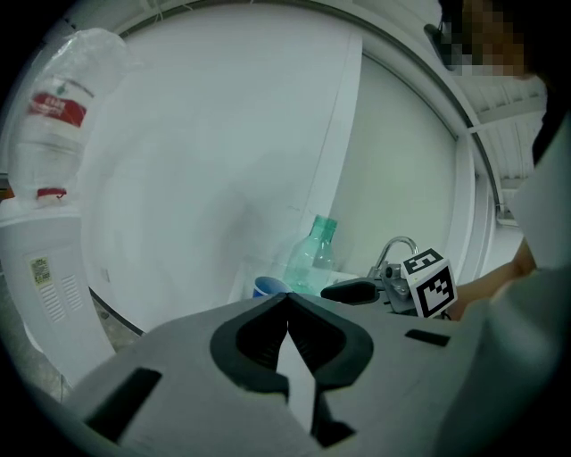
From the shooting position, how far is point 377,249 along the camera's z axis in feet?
2.269

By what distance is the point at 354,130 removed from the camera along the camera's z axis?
1.972ft

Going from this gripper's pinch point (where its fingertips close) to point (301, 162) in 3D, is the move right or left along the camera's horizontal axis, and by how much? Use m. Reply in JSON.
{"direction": "right", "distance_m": 0.045}

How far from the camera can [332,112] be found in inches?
16.92

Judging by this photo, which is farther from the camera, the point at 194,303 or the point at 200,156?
the point at 194,303

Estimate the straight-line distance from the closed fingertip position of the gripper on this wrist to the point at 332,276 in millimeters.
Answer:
448

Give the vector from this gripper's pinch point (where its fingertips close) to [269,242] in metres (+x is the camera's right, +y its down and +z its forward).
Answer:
(-0.065, -0.001, 0.360)

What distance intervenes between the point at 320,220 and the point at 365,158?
0.560m

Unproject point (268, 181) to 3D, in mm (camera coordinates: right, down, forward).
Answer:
(-61, -157, 444)

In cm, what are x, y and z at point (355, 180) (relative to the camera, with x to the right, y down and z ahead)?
(35.7, -24.2, 62.8)

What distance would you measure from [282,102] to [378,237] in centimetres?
81.8

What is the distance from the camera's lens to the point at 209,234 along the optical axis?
1.458 feet

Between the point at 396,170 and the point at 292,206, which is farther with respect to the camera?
the point at 396,170

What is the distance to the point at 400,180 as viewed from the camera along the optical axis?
665mm

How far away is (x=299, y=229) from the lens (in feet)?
1.564

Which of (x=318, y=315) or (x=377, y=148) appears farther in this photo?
(x=377, y=148)

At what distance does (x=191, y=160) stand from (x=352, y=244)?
813 millimetres

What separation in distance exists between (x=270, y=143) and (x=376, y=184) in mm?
600

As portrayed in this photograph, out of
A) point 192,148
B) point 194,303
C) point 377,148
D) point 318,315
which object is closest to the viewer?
point 318,315

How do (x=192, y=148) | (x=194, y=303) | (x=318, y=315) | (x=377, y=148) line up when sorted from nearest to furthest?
(x=318, y=315), (x=192, y=148), (x=194, y=303), (x=377, y=148)

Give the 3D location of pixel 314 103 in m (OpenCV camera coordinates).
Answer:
(0.113, -0.494, 0.420)

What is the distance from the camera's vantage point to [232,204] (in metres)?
0.441

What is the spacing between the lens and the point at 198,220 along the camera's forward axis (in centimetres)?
43.4

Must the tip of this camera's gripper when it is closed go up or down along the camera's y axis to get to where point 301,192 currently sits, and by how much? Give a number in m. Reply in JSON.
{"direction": "up", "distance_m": 0.177}

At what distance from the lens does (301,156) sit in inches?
17.45

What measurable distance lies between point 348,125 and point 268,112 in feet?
1.045

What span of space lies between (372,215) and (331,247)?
47.5cm
